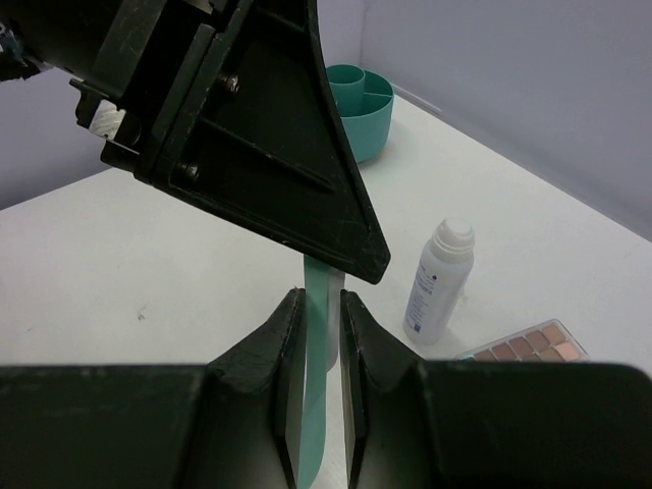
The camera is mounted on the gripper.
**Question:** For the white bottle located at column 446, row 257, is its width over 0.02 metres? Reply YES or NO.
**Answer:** YES

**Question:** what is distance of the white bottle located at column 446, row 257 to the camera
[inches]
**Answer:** 12.5 inches

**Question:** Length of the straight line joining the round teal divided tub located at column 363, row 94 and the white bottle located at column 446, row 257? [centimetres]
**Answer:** 33.4 centimetres

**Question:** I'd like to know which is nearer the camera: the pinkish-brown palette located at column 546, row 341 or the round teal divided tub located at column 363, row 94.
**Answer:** the pinkish-brown palette

